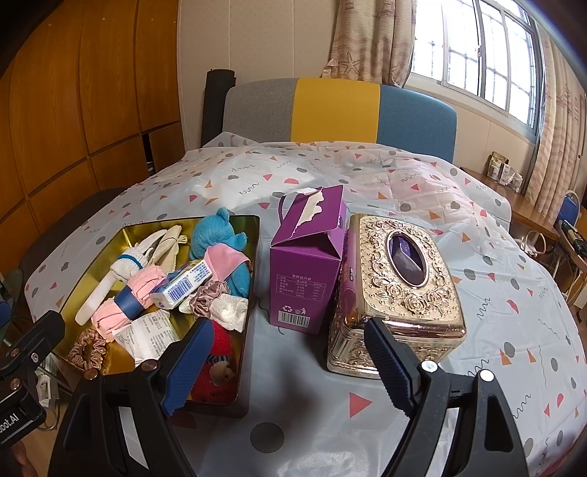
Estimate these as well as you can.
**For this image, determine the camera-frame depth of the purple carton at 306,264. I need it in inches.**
7.4

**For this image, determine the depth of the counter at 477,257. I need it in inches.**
14.3

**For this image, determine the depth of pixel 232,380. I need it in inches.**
6.8

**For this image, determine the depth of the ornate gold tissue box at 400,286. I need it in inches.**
6.8

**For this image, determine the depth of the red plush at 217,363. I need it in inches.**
7.2

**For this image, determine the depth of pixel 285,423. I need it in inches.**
6.6

